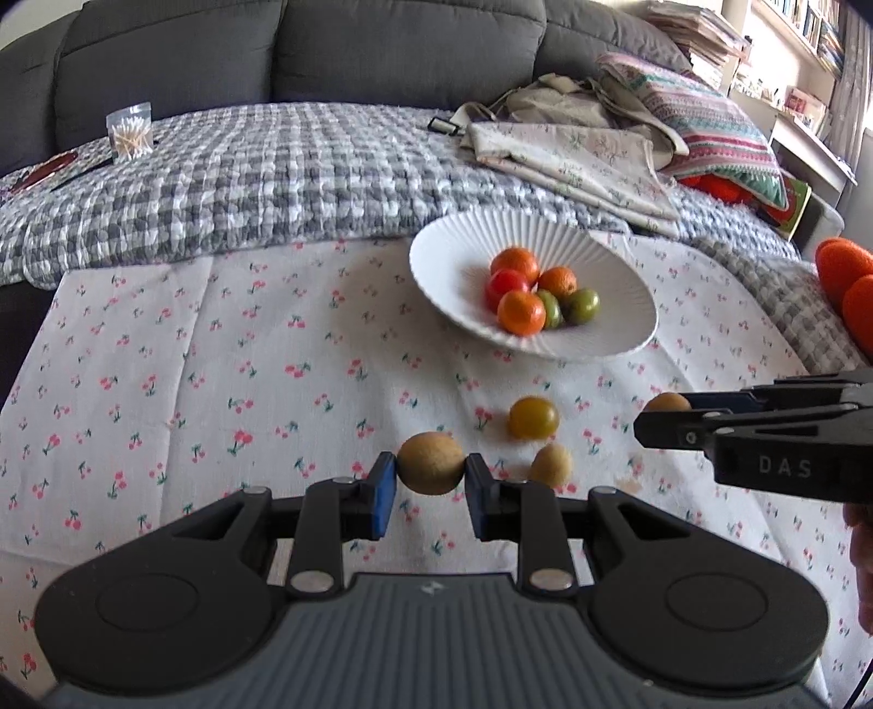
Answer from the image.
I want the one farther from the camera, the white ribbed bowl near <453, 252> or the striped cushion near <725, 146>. the striped cushion
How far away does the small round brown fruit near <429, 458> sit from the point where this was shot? 13.9 centimetres
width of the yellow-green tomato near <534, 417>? 3.2 centimetres
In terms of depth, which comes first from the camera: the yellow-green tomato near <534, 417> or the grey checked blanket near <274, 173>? the yellow-green tomato
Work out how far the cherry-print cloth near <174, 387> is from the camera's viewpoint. 24.5 centimetres
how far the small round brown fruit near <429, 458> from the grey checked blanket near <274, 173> 36.6 centimetres
